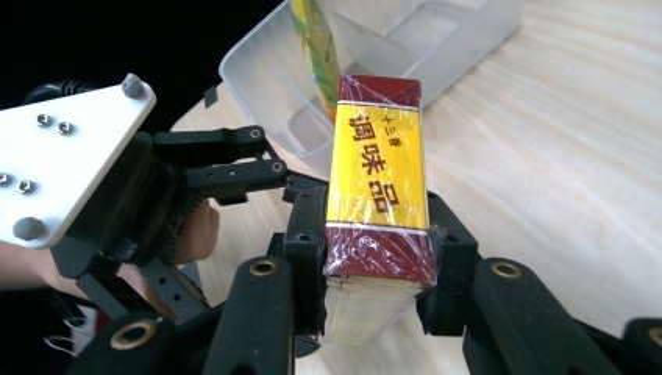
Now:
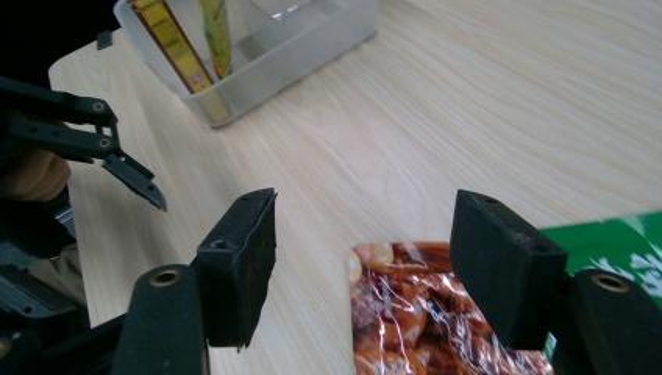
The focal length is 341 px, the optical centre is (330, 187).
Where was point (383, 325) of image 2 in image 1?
out of view
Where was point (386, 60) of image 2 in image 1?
[545, 59]
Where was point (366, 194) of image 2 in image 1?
[571, 264]
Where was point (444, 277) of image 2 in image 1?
out of view
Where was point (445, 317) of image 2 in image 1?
out of view
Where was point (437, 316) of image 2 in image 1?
out of view
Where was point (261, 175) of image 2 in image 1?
hidden
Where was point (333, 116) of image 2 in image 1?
[486, 149]
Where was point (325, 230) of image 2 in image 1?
hidden
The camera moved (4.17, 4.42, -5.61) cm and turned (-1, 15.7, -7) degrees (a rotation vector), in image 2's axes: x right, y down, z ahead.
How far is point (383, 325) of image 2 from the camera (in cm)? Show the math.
In image 1: out of view, so can't triangulate
Depth by eye ≈ 20.2 cm
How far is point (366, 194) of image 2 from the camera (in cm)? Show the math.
In image 1: (571, 264)
Lens distortion: small
With the camera's turn undone = (571, 264) rotated by (1, -15.7, 7) degrees = (442, 268)
Shift in x = 442 - 366 = 76 px
Pixels from centre = 442 - 330 = 112 px
Depth = (focal length × move right - pixels from centre × move ahead) / shift = (341 × 4.17 - 112 × (-5.61)) / 76 = (1421.97 - (-628.32)) / 76 = 2050.29 / 76 = 27.0 cm
